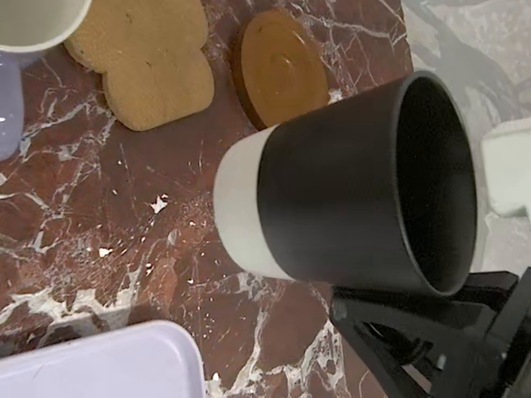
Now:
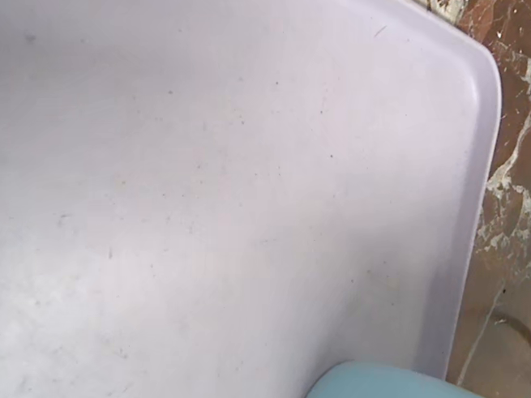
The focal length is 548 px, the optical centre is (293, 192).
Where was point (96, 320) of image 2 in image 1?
out of view
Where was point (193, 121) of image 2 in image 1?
out of view
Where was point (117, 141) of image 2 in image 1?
out of view
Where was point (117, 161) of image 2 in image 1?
out of view
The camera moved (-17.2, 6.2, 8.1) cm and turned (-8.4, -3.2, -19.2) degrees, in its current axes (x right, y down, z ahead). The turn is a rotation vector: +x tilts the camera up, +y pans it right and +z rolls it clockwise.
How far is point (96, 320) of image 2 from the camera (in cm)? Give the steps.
Match in image 1: out of view, so can't triangulate
Depth ≈ 16.2 cm
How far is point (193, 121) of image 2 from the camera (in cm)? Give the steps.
Match in image 1: out of view, so can't triangulate
Depth ≈ 17.2 cm
